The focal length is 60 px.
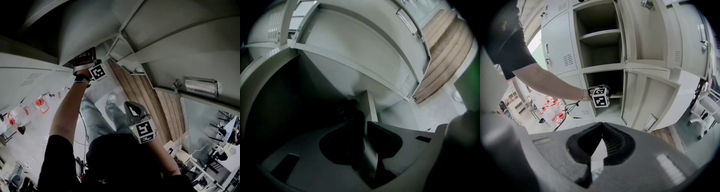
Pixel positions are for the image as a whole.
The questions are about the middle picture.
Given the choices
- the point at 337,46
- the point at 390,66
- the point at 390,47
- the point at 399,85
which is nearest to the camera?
the point at 337,46

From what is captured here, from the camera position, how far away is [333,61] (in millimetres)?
93

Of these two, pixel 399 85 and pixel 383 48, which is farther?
pixel 399 85

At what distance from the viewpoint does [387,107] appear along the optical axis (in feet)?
1.008

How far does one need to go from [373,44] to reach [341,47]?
6.7 cm

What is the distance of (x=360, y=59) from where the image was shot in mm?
110

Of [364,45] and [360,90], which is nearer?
[364,45]

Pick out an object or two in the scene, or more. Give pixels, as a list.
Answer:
- umbrella [352,112]

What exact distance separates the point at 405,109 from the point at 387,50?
272 millimetres

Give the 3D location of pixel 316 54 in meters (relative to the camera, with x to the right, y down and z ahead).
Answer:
(-0.077, -0.074, 0.072)

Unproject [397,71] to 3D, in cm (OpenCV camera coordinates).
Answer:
(11.4, -7.6, 14.8)

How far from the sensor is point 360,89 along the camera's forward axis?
0.558ft

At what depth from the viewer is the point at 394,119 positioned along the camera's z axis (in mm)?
261

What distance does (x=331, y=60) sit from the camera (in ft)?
0.296

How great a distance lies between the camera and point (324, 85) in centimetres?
13.7

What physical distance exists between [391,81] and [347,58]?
0.145 meters

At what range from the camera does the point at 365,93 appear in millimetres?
175

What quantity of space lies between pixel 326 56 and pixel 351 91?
0.112 meters
